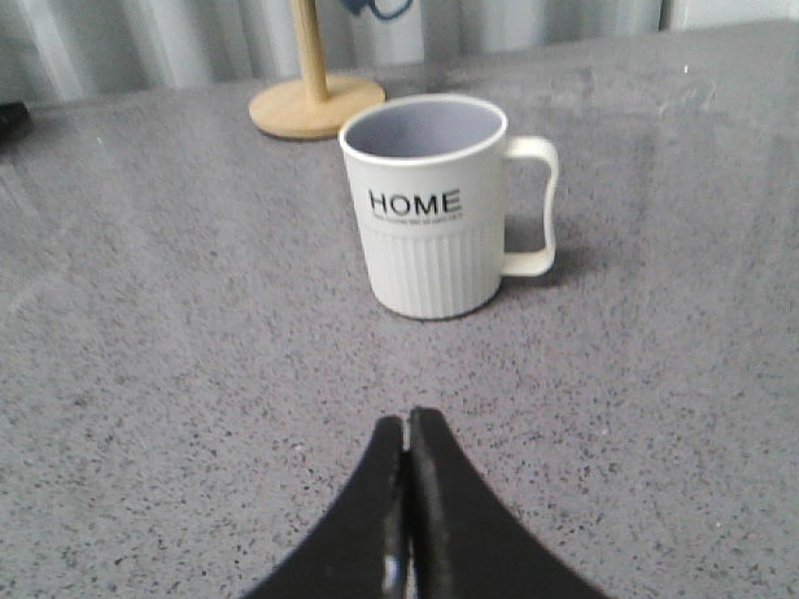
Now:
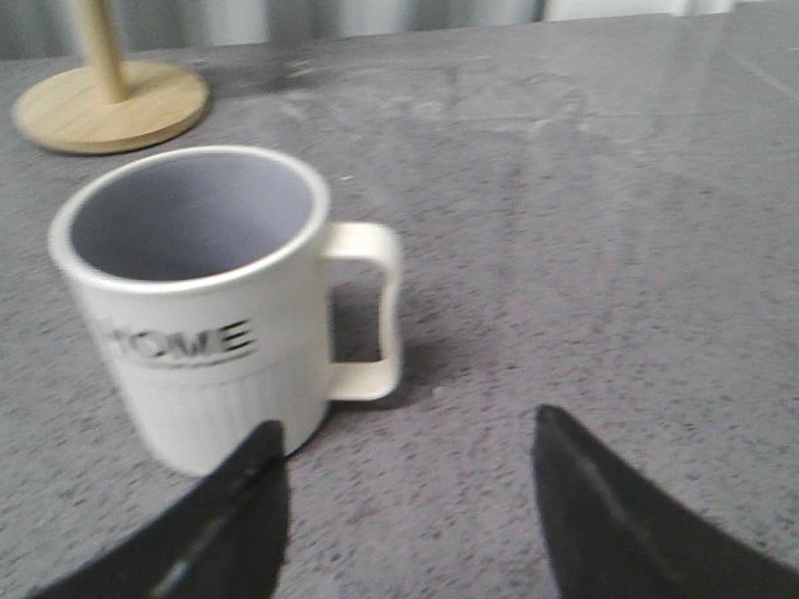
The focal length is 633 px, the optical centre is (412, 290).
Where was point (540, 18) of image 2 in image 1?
[664, 28]
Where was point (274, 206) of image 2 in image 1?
[471, 132]
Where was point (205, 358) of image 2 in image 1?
[432, 216]
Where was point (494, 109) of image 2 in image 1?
[624, 97]
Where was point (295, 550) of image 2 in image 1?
[485, 358]
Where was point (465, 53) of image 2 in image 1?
[596, 58]
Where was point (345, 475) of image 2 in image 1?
[517, 321]
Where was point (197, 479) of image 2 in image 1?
[413, 321]
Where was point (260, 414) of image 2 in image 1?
[461, 267]
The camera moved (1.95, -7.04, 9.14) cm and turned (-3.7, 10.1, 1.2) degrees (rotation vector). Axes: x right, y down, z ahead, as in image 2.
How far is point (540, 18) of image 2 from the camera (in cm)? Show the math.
Same point in image 1: (664, 28)
Lens distortion: small
With the camera's turn undone = (664, 28) rotated by (3.7, -10.1, -1.2) degrees = (542, -10)
Parallax in y = -10 - 18 = -28 px
Pixels from centre = -10 - 290 = -300 px
Depth = (focal length × move down - pixels from centre × move ahead) / parallax = (633 × (-7.04) - (-300) × 9.14) / (-28) = (-4456.32 - (-2742)) / (-28) = -1714.32 / (-28) = 61.2 cm
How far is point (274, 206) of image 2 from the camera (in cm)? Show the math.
Same point in image 1: (471, 132)
Lens distortion: small
With the camera's turn undone = (471, 132) rotated by (3.7, -10.1, -1.2) degrees = (355, 88)
Parallax in y = 88 - 206 = -118 px
Pixels from centre = 88 - 290 = -202 px
Depth = (focal length × move down - pixels from centre × move ahead) / parallax = (633 × (-7.04) - (-202) × 9.14) / (-118) = (-4456.32 - (-1846.28)) / (-118) = -2610.04 / (-118) = 22.1 cm
